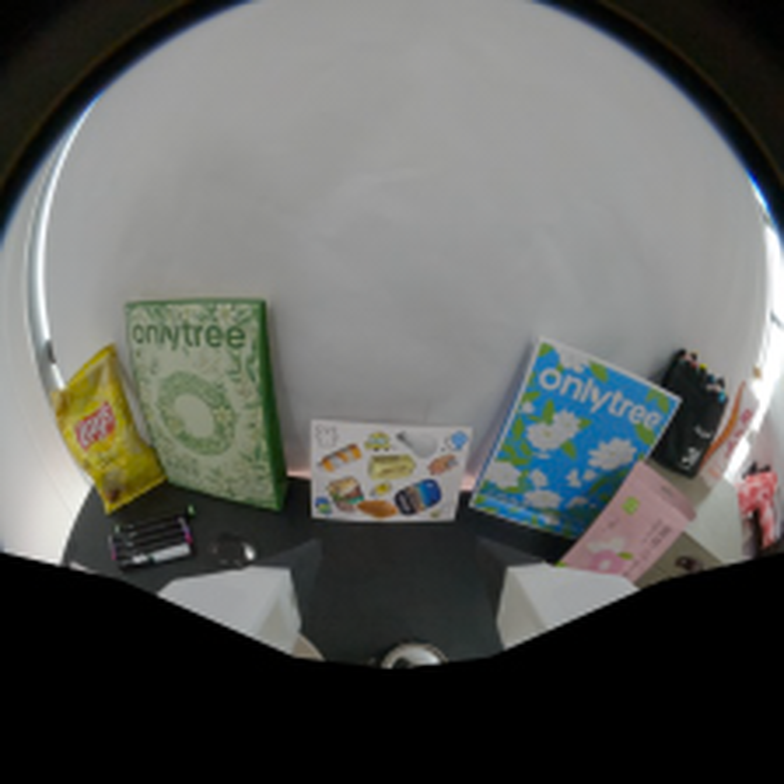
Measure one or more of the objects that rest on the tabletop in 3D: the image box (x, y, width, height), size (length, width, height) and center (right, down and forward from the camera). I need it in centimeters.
1. white sticker sheet: [312, 420, 160, 105], [20.5, 5.7, 13.4], [-0.2, 11.6, 39.9] cm

